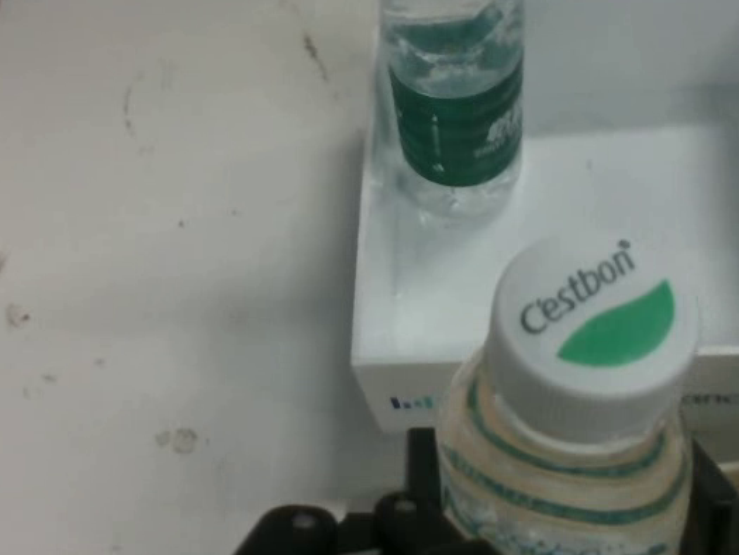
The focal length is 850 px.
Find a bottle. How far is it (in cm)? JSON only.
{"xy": [453, 33], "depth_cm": 33.4}
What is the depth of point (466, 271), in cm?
43.4
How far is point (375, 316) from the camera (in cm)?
37.2
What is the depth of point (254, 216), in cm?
46.9
